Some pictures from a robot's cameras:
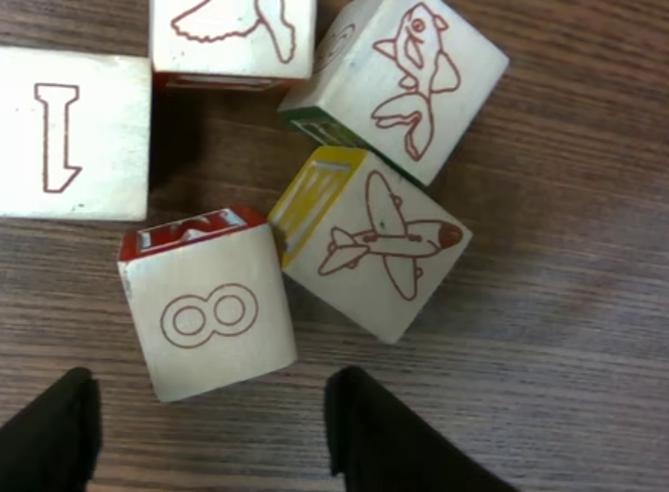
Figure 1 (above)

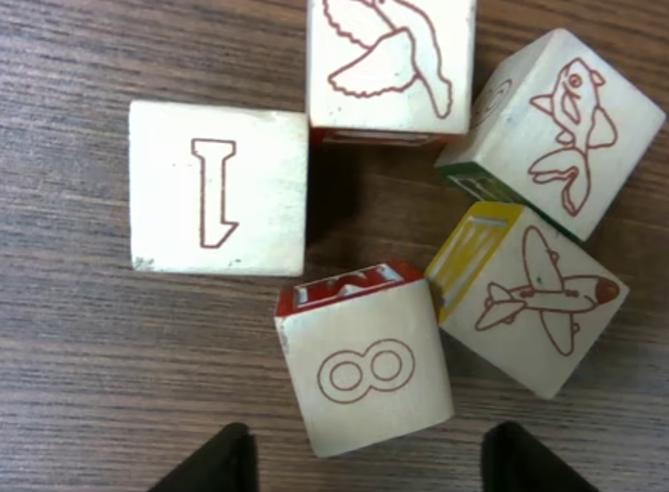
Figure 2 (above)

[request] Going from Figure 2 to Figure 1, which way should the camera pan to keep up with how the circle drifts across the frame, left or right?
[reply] Left.
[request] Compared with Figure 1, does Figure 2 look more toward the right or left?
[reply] Left.
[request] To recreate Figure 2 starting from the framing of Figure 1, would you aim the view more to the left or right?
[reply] Left.
